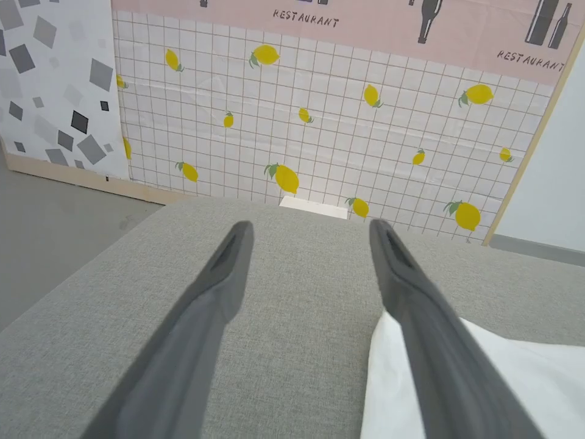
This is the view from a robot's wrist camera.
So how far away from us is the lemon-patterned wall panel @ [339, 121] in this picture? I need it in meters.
0.883 meters
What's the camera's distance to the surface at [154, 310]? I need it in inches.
11.2 inches
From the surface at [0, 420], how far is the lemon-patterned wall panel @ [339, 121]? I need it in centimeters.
87.8 centimeters
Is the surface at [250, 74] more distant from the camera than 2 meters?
No
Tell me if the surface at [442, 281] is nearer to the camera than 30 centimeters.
No
